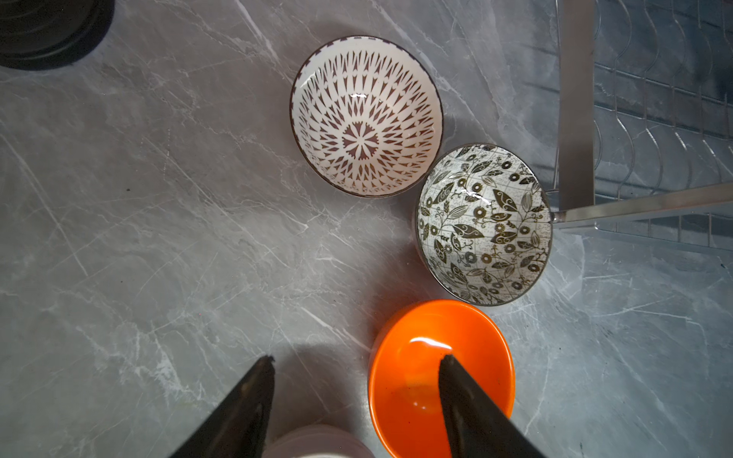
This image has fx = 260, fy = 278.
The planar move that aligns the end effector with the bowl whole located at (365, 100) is 0.2 inches to the right and 3.0 inches up.
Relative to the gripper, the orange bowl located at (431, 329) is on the right.
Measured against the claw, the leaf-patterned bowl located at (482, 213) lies right.
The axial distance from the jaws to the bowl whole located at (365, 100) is 7.3 inches.
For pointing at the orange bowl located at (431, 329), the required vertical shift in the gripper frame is down.
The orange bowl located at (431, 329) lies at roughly 8.1 inches from the camera.
